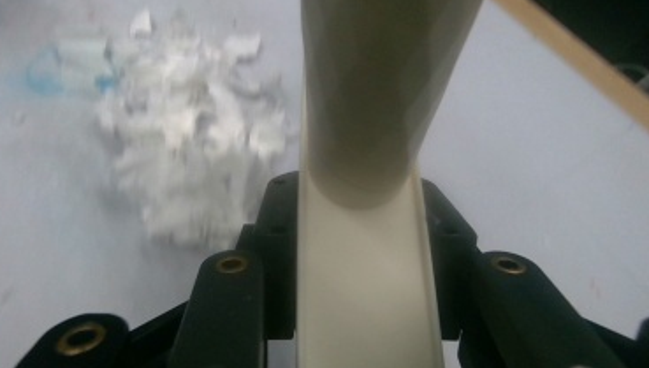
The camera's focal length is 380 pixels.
depth of the spot at pixel (454, 176)
[A] 17 cm
[B] 26 cm
[C] 11 cm
Answer: [B] 26 cm
For the spot at pixel (0, 277) and the spot at pixel (403, 358), which is farther from the camera?
[A] the spot at pixel (0, 277)
[B] the spot at pixel (403, 358)
Answer: [A] the spot at pixel (0, 277)
What distance separates the spot at pixel (236, 217) from the camera?
[A] 20 cm
[B] 39 cm
Answer: [A] 20 cm
